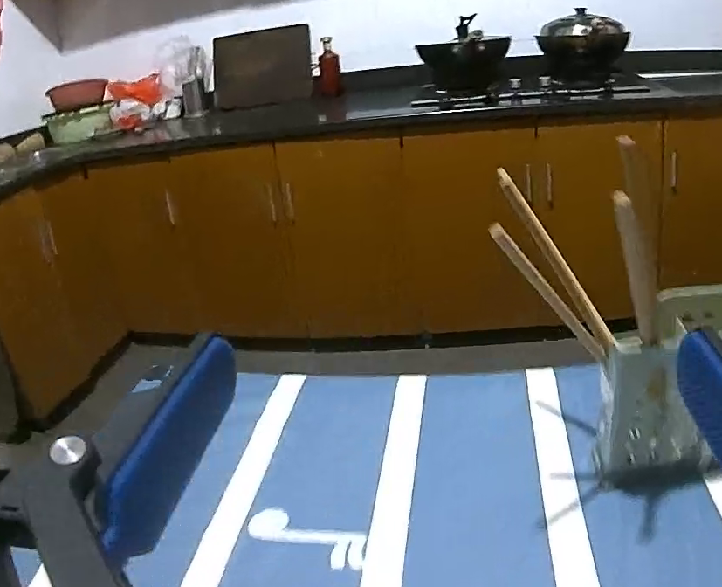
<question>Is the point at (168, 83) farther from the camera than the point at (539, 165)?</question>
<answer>yes</answer>
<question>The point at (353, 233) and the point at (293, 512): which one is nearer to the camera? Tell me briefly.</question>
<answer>Going with the point at (293, 512).</answer>
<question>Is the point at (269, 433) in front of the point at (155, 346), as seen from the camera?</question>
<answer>yes</answer>
